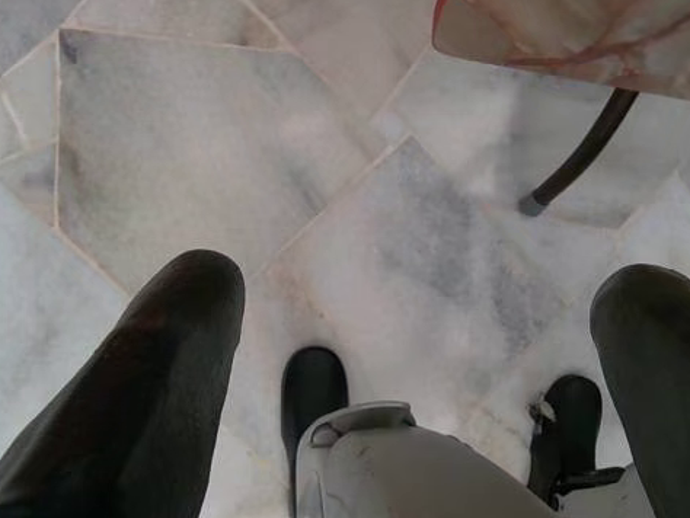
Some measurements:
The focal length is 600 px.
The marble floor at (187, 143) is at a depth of 636 mm.
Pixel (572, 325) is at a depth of 663 mm.
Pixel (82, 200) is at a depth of 622 mm.
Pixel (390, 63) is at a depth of 663 mm.
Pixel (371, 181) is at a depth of 653 mm.
